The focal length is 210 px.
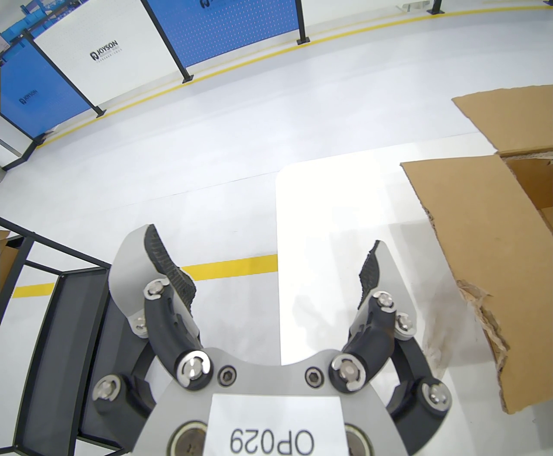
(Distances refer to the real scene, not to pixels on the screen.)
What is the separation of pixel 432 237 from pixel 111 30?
10.406 feet

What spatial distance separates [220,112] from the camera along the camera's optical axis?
72.63 inches

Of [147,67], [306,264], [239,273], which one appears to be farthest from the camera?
[147,67]

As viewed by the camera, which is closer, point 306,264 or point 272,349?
point 306,264

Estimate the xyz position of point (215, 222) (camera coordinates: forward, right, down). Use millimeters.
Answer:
(1301, -330, -67)

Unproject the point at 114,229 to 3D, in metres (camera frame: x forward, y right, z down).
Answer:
(1.486, -1.138, -0.025)

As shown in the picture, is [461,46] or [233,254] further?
[461,46]

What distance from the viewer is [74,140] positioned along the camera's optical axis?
2394 millimetres

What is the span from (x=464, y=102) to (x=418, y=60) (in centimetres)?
204.1

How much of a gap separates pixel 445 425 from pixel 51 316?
1.31m

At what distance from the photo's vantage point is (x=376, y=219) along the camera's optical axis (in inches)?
15.10

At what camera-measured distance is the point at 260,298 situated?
1.03 meters

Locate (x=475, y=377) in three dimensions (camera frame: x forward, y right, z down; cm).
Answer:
(24.3, 27.5, 19.1)

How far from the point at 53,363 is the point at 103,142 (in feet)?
7.47

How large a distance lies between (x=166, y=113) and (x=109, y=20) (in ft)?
3.43

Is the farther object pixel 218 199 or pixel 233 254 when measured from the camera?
pixel 218 199

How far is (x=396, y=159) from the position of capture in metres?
0.43

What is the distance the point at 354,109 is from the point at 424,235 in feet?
4.87

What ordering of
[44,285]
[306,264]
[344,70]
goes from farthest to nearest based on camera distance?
[344,70], [44,285], [306,264]

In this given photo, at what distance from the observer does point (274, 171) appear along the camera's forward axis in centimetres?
138.0

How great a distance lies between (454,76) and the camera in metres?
1.39

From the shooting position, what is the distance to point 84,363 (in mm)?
696

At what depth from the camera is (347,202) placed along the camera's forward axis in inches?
16.31
